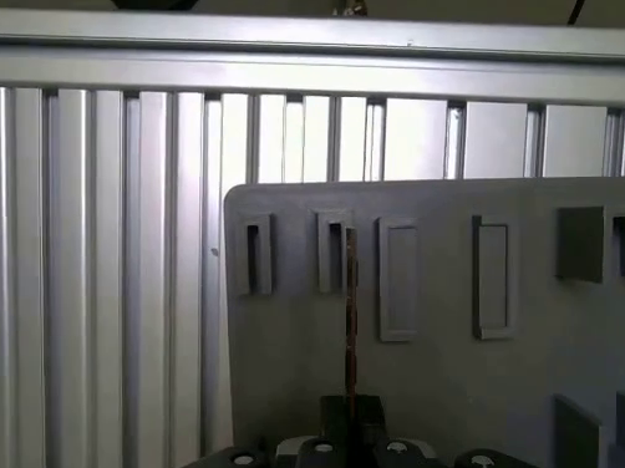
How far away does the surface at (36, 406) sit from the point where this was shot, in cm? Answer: about 24.3 cm
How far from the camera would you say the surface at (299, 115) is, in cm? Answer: about 24.4 cm
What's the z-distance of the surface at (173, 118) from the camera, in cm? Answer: about 24.2 cm
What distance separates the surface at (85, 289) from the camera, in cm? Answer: about 24.3 cm
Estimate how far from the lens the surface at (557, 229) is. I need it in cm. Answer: about 23.7 cm
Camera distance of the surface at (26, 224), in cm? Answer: about 24.1 cm
